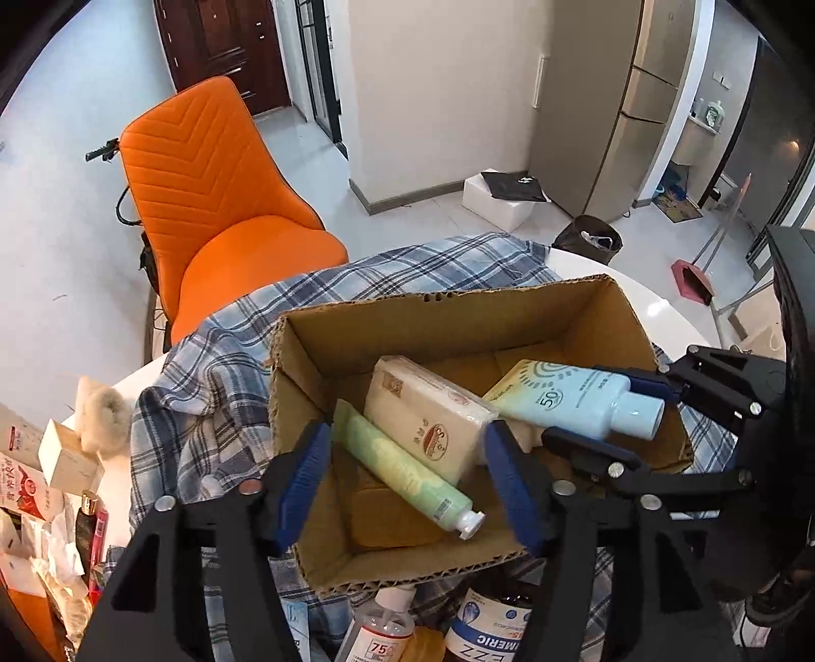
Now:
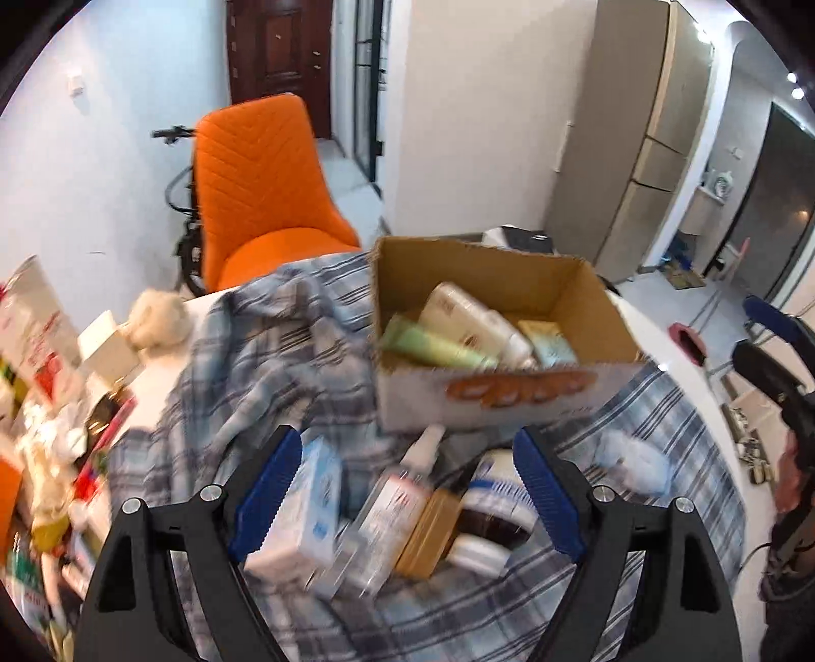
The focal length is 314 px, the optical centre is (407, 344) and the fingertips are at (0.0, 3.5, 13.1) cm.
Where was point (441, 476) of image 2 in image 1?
[426, 601]
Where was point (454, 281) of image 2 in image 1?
[400, 351]
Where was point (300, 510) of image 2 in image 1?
out of view
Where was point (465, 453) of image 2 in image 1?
[448, 582]
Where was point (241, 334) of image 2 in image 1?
[175, 431]
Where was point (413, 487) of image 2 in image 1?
[389, 637]
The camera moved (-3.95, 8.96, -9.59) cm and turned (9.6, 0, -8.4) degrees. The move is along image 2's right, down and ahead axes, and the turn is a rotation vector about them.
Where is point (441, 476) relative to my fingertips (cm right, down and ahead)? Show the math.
Same point in image 1: (426, 601)
Lens distortion: too large to triangulate
Estimated depth ≈ 21.4 cm
Right of the camera ≈ 2.5 cm
Down from the camera ≈ 9.7 cm
From the fingertips = (right, down, depth) − fingertips = (2.5, 9.7, 21.4) − (0.0, 3.5, 13.1) = (2.5, 6.2, 8.3) cm
Between the fingers? no
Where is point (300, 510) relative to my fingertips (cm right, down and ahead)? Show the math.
Same point in image 1: out of view, so can't triangulate
Estimated depth ≈ 14.1 cm
Right of the camera ≈ -5.6 cm
Down from the camera ≈ 8.7 cm
From the fingertips = (right, down, depth) − fingertips = (-5.6, 8.7, 14.1) − (0.0, 3.5, 13.1) = (-5.6, 5.2, 1.0) cm
Between the fingers? no
